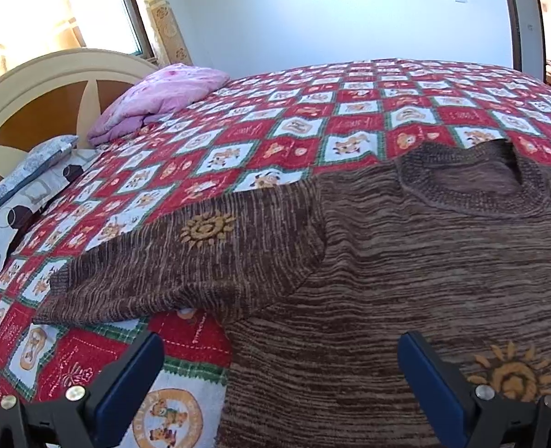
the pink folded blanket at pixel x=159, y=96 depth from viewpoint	0.920 m
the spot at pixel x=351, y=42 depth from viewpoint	1.656 m
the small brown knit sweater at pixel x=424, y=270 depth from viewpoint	0.165 m
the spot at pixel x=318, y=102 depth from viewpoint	0.561 m
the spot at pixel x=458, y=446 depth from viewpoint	0.046 m
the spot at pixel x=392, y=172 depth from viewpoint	0.250 m
